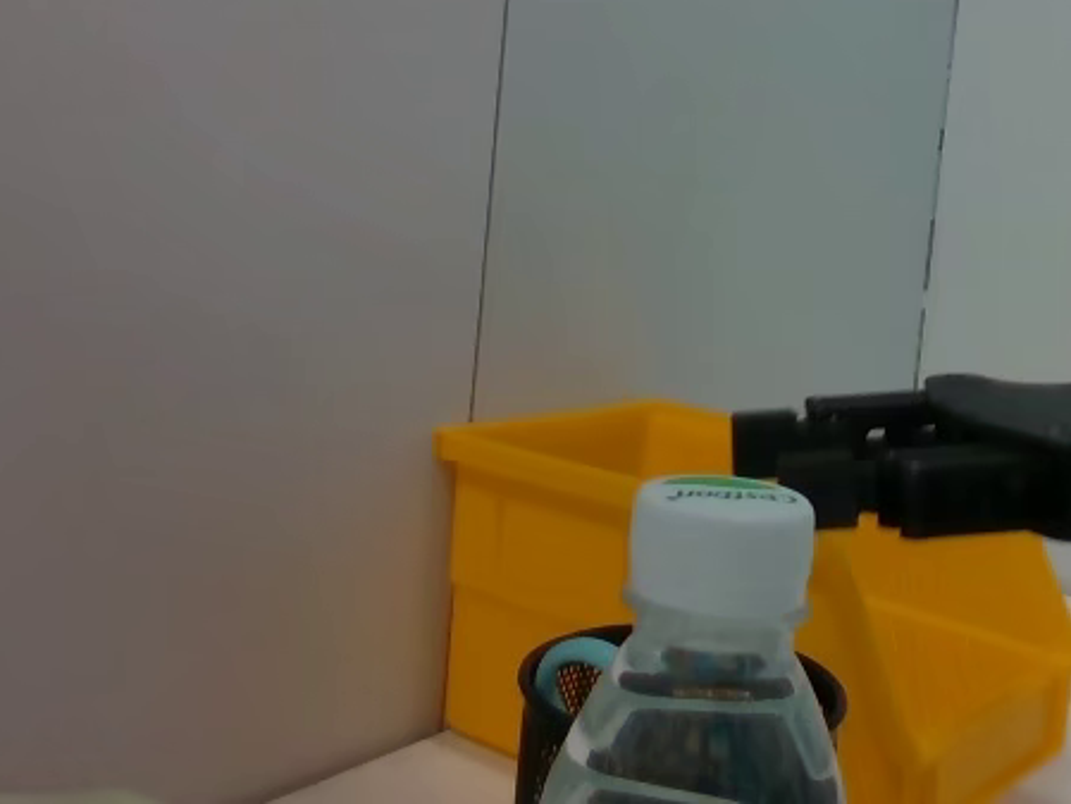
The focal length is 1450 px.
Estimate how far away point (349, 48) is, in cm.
50.1
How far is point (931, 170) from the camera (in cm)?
90.1
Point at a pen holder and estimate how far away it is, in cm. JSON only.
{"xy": [554, 697], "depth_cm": 36.6}
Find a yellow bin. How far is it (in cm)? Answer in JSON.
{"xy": [945, 635], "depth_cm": 57.3}
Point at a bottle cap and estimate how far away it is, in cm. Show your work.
Position in the image: (719, 542)
Edges: (630, 536), (813, 556)
Size in pixels = √((813 - 630)² + (556 - 536)²) = 184 px
Physical size ≈ 3.1 cm
Distance from the camera = focal length × physical size / size in pixels = 1450 × 3.1 / 184 = 24.4 cm
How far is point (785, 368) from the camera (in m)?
0.775
